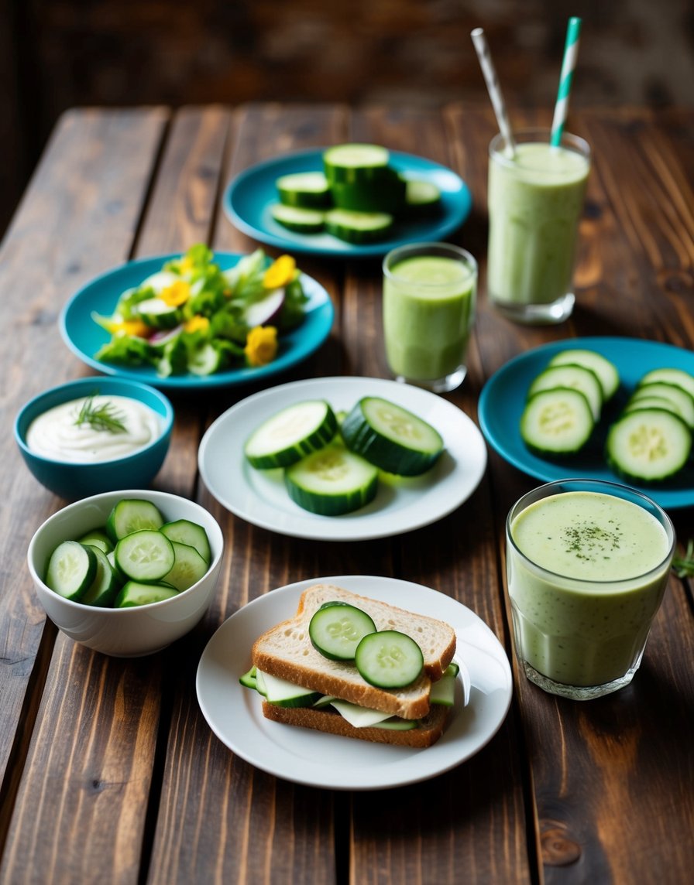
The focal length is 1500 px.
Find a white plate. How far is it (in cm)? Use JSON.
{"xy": [345, 750], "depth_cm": 82.9}
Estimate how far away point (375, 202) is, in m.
1.39
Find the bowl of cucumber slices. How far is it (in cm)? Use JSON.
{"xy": [126, 569], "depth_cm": 88.3}
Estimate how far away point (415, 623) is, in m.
0.88
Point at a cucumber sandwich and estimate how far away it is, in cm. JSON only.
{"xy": [357, 669], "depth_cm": 82.9}
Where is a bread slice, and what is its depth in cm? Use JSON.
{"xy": [345, 676], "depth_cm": 82.9}
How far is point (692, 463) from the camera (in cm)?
105.5
